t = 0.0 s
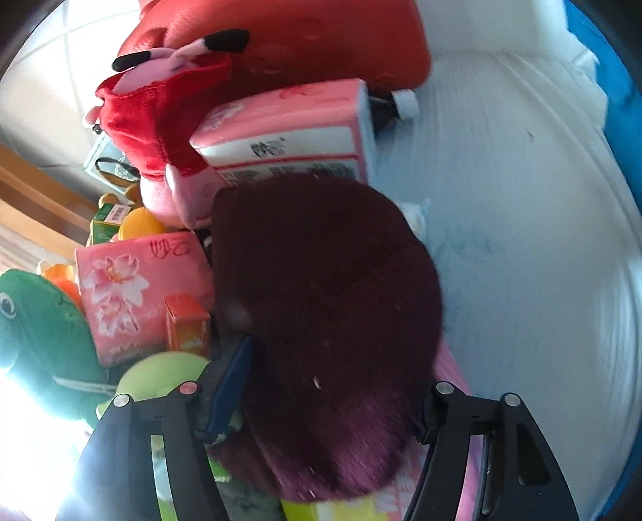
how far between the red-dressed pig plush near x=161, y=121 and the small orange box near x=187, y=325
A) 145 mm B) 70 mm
A
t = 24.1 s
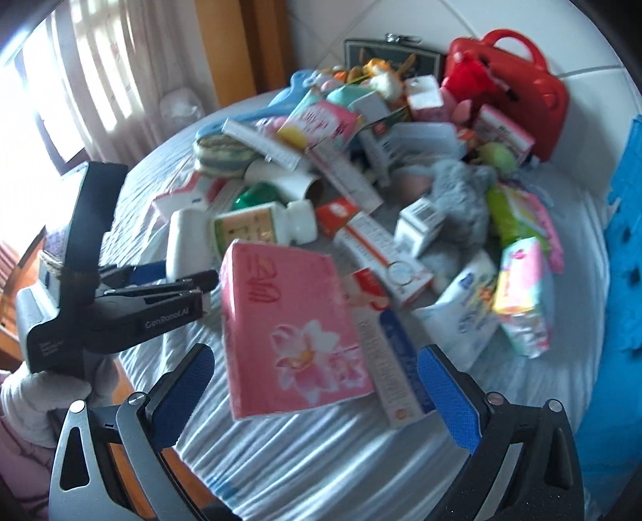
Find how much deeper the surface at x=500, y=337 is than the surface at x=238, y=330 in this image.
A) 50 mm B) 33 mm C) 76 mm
A
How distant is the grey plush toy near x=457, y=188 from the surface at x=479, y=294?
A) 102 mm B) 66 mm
A
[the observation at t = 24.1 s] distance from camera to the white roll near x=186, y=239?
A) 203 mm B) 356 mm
A
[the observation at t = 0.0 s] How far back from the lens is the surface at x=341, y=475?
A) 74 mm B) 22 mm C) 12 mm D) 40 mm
A
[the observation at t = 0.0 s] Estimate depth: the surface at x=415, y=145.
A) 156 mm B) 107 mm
A
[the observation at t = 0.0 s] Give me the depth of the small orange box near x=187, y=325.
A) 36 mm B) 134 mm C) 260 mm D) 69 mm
B
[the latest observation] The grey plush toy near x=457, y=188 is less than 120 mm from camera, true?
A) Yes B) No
B
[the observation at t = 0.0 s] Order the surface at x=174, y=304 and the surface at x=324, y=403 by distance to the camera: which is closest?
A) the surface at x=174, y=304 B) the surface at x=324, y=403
B
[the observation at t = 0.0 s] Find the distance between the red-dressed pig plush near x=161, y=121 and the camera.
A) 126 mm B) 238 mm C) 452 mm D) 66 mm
A
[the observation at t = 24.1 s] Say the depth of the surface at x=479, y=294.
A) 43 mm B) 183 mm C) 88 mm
B
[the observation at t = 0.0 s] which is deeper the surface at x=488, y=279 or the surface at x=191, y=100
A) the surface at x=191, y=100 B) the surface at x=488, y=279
A
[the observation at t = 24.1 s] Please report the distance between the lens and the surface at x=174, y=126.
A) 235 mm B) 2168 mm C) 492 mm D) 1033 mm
D
